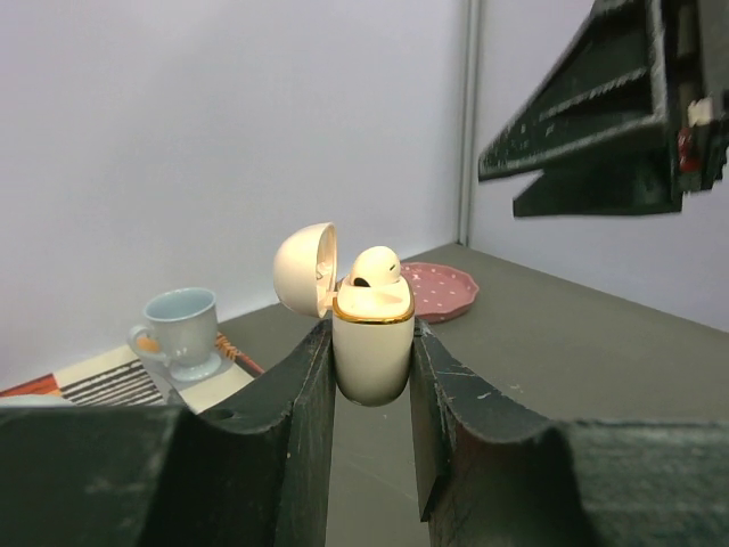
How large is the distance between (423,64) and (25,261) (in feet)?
2.339

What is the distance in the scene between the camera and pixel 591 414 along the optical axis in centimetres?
48.3

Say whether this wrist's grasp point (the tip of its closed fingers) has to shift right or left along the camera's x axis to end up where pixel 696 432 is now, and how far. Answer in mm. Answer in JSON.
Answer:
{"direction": "right", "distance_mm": 24}

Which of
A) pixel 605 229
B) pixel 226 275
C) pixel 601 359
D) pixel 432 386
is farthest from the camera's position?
pixel 605 229

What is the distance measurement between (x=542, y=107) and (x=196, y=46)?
0.550 m

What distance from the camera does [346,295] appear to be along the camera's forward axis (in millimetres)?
121

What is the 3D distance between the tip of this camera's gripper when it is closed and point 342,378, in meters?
0.032

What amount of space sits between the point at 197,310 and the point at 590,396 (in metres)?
0.491

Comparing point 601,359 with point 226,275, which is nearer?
point 601,359

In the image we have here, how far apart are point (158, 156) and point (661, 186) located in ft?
1.930

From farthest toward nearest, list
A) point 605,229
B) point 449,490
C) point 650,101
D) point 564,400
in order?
point 605,229 → point 564,400 → point 650,101 → point 449,490

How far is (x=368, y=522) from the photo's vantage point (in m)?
0.373

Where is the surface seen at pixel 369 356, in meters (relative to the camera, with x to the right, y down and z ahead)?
(0.000, 0.021, 0.113)

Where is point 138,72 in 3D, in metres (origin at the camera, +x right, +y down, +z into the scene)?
(-0.295, -0.256, 0.560)

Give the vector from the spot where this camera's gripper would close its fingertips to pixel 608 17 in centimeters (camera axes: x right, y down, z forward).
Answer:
(9.9, -12.6, 3.5)

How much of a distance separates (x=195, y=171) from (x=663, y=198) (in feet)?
1.922

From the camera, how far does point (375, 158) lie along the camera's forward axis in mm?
832

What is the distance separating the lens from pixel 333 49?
2.350 feet

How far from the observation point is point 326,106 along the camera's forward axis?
2.425ft

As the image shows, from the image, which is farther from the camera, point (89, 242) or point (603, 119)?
point (89, 242)

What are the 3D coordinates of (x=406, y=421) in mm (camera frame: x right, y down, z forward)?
(39, 160, 485)

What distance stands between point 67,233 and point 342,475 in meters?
0.456

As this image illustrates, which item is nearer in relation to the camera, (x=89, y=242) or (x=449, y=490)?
(x=449, y=490)

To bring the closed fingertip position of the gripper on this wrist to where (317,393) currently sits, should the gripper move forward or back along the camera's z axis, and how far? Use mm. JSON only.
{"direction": "back", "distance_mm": 58}

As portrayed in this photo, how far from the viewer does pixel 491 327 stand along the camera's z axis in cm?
65.9

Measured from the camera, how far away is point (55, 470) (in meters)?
0.032

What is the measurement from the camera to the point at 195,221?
65.9 cm
